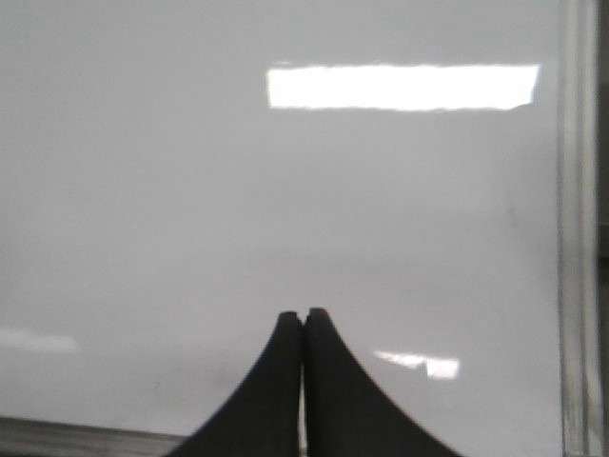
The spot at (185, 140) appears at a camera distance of 29.9 centimeters.
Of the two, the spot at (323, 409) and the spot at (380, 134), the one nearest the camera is the spot at (323, 409).
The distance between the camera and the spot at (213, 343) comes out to 27.4 centimeters.
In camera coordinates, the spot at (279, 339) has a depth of 9.7 centimeters.
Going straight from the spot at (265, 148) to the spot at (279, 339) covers 20.9 centimeters.
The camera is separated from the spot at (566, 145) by 27.5 centimeters.
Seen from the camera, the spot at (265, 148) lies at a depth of 29.3 centimeters.
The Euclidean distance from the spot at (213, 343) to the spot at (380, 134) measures 16.0 centimeters.
